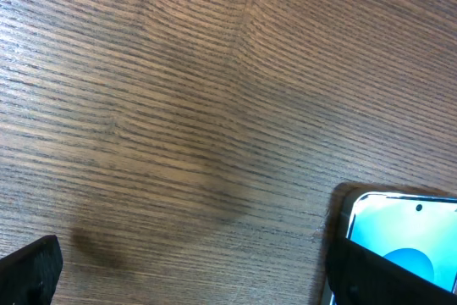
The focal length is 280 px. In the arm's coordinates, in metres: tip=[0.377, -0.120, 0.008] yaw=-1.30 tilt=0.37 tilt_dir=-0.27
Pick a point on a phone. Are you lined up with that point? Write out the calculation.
Phone: at (405, 225)
Spot straight below the gripper: (184, 226)
Gap right in the picture ≈ 0.104 m
Gap up in the picture ≈ -0.004 m
Picture right, in the arm's axes = (cos(yaw), sin(yaw)) = (cos(-1.30), sin(-1.30)) = (0.267, -0.964)
Picture up, in the arm's axes = (-sin(yaw), cos(yaw)) = (0.964, 0.267)
Move = gap right × picture right + gap up × picture up = 0.104 × (0.267, -0.964) + (-0.004) × (0.964, 0.267) = (0.024, -0.101) m
Goal = tip + move = (0.377, -0.120) + (0.024, -0.101) = (0.401, -0.221) m
Distance to move = √(0.024² + (-0.101)²) = 0.104 m
Lined up (within 0.02 m)? 0.104 ≥ 0.02, so no
